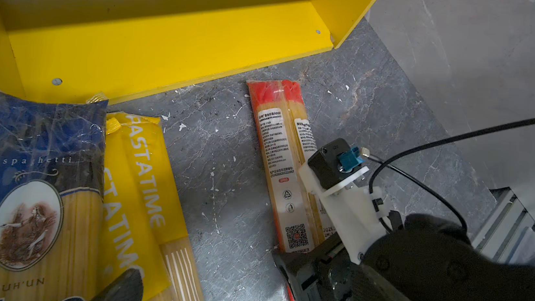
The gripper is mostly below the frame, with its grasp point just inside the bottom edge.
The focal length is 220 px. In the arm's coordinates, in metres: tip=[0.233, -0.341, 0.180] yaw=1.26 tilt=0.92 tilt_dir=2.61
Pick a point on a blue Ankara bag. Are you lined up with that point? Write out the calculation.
Blue Ankara bag: pixel (31, 210)
Where the gripper would land if it went straight down: (204, 273)
Offset right in the picture ~ -0.132 m
Offset up in the picture ~ 0.041 m
Picture right, in the arm's axes = (cos(yaw), sin(yaw)) = (cos(1.26), sin(1.26)) = (0.306, 0.952)
Picture up, in the arm's axes = (-sin(yaw), cos(yaw)) = (-0.952, 0.306)
Move = offset right * picture right + offset up * picture up = -0.132 * (0.306, 0.952) + 0.041 * (-0.952, 0.306) = (-0.079, -0.113) m
Target = tip + move = (0.233, -0.341) + (-0.079, -0.113) = (0.154, -0.454) m
Distance to move = sqrt((-0.079)**2 + (-0.113)**2) = 0.138 m
Lined up (within 0.02 m)? 0.138 >= 0.02, so no
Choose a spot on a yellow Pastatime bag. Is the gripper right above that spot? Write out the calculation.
Yellow Pastatime bag: pixel (139, 182)
Where the gripper would land if it went straight down: (204, 273)
Offset right in the picture ~ -0.075 m
Offset up in the picture ~ 0.079 m
Picture right, in the arm's axes = (cos(yaw), sin(yaw)) = (cos(1.26), sin(1.26)) = (0.306, 0.952)
Picture up, in the arm's axes = (-sin(yaw), cos(yaw)) = (-0.952, 0.306)
Move = offset right * picture right + offset up * picture up = -0.075 * (0.306, 0.952) + 0.079 * (-0.952, 0.306) = (-0.098, -0.047) m
Target = tip + move = (0.233, -0.341) + (-0.098, -0.047) = (0.135, -0.388) m
Distance to move = sqrt((-0.098)**2 + (-0.047)**2) = 0.109 m
Lined up (within 0.02 m)? 0.109 >= 0.02, so no
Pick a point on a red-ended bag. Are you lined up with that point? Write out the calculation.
Red-ended bag: pixel (281, 162)
Where the gripper would land if it went straight down: (204, 273)
Offset right in the picture ~ 0.087 m
Offset up in the picture ~ 0.121 m
Picture right, in the arm's axes = (cos(yaw), sin(yaw)) = (cos(1.26), sin(1.26)) = (0.306, 0.952)
Picture up, in the arm's axes = (-sin(yaw), cos(yaw)) = (-0.952, 0.306)
Move = offset right * picture right + offset up * picture up = 0.087 * (0.306, 0.952) + 0.121 * (-0.952, 0.306) = (-0.089, 0.120) m
Target = tip + move = (0.233, -0.341) + (-0.089, 0.120) = (0.144, -0.221) m
Distance to move = sqrt((-0.089)**2 + 0.120**2) = 0.149 m
Lined up (within 0.02 m)? 0.149 >= 0.02, so no
